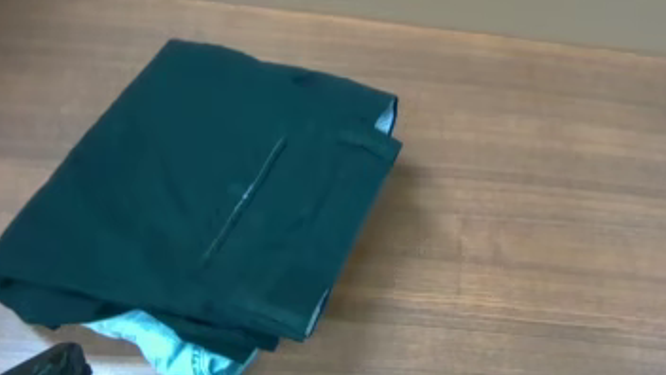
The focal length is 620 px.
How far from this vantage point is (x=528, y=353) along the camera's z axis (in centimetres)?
52.5

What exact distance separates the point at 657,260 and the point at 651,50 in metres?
0.309

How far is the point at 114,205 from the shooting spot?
1.683 ft

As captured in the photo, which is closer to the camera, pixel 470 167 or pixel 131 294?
pixel 131 294

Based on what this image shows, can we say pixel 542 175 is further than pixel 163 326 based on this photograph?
Yes

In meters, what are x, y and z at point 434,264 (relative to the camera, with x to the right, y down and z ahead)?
(0.096, 0.071, 0.574)

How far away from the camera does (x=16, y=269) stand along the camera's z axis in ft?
1.623

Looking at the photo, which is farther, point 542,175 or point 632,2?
point 632,2

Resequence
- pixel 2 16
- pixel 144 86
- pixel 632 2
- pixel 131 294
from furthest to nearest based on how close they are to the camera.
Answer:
pixel 2 16 → pixel 632 2 → pixel 144 86 → pixel 131 294

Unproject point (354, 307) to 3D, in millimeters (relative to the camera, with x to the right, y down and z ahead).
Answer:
(21, 106, 550)

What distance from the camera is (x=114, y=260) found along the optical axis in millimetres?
480

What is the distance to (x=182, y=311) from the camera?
0.451 m

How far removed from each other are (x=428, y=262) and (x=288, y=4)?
0.385m

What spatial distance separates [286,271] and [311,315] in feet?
0.150

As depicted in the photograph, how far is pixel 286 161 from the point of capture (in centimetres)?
51.6

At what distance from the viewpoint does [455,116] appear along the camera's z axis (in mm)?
677

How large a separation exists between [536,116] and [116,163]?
0.440m

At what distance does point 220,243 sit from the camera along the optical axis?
49.0 cm

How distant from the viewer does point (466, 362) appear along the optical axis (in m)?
0.521

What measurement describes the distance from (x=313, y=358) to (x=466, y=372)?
12.9 cm

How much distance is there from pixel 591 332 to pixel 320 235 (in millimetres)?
260

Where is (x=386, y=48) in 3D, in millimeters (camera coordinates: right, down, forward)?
(66, -169, 738)

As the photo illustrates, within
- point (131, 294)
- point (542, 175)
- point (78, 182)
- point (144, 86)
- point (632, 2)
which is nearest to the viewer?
point (131, 294)
